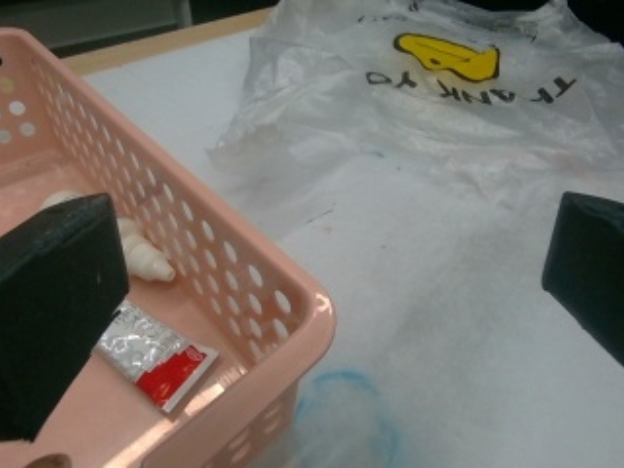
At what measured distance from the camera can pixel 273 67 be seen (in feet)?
1.298

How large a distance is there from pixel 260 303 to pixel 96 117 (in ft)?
0.433

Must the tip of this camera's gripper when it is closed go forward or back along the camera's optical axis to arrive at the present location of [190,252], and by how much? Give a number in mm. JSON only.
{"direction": "forward", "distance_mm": 83}

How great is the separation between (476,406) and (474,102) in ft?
0.944

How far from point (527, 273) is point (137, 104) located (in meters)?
0.331

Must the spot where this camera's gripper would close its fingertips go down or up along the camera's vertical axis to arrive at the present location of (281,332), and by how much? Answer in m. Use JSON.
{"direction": "down", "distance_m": 0.040}

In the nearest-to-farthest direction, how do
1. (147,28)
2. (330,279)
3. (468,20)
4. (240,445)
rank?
(240,445)
(330,279)
(468,20)
(147,28)

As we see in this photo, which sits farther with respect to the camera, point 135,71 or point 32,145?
point 135,71

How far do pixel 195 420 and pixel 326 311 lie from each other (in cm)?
4.6

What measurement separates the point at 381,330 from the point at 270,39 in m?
0.306

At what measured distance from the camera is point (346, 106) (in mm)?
367

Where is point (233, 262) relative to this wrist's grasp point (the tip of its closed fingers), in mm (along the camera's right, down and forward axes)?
(-35, 15, 52)

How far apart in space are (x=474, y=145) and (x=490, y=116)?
2.14 inches

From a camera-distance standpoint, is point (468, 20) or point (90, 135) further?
point (468, 20)

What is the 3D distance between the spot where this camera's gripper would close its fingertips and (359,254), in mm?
149

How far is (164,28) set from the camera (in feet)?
5.713

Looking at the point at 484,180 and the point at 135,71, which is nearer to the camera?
the point at 484,180

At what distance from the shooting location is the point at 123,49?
465 mm

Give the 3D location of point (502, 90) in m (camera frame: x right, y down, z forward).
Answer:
(0.181, -0.136, 0.400)

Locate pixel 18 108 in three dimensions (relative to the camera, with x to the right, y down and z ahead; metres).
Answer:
(-0.197, -0.084, 0.283)

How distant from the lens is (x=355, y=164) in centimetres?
31.7

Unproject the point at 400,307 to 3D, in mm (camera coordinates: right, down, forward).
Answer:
(48, 40, 229)

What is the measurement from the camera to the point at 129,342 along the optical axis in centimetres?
19.2

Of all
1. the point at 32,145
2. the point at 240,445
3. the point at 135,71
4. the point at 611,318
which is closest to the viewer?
the point at 611,318

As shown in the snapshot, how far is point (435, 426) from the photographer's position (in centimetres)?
18.5

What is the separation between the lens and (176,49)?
1.496ft

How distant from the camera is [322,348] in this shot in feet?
0.383
